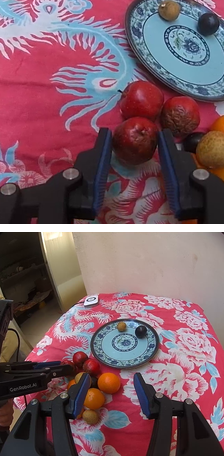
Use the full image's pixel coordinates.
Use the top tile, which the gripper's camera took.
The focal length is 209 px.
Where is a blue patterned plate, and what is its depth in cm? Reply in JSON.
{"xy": [213, 73], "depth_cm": 20.8}
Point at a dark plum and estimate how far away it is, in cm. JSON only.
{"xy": [208, 24], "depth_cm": 22.4}
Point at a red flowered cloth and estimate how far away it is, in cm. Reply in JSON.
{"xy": [6, 59], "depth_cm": 15.3}
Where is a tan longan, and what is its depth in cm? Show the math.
Pixel: (169, 11)
Opposite edges: (158, 5), (179, 15)
Size in the image = √((179 − 158)² + (15 − 5)²) = 23 px
Real size ≈ 2.5 cm
Distance from the camera = focal length × real size ÷ size in the image = 209 × 2.5 ÷ 23 = 22.7 cm
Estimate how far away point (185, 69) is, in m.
0.198
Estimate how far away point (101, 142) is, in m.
0.104
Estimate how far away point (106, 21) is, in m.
0.206
